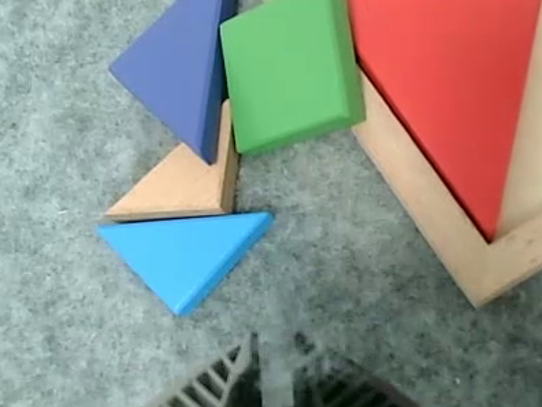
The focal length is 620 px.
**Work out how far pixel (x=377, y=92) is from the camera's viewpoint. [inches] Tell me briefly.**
Pixel (x=377, y=92) lies at roughly 6.4 inches from the camera.

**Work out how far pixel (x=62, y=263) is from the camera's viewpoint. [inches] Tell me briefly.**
Pixel (x=62, y=263) lies at roughly 7.2 inches from the camera.

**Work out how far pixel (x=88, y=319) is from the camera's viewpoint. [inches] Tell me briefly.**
Pixel (x=88, y=319) lies at roughly 6.9 inches from the camera.

